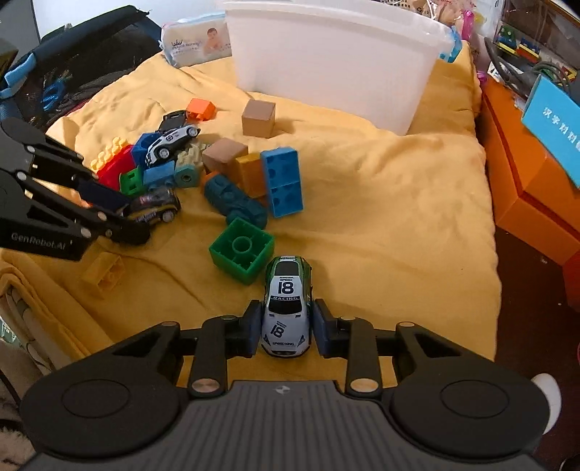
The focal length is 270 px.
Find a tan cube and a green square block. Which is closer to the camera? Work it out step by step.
Tan cube: at (258, 115), depth ≈ 24.2 cm
Green square block: at (242, 249), depth ≈ 17.2 cm
Compare the depths: 17.2 < 24.2
Closer: green square block
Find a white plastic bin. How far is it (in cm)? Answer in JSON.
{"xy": [363, 58], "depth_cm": 21.3}
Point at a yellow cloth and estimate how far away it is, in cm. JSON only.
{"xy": [393, 229], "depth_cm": 19.7}
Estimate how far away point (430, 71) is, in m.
0.196
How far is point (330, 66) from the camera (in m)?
0.238
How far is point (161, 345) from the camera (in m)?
0.071
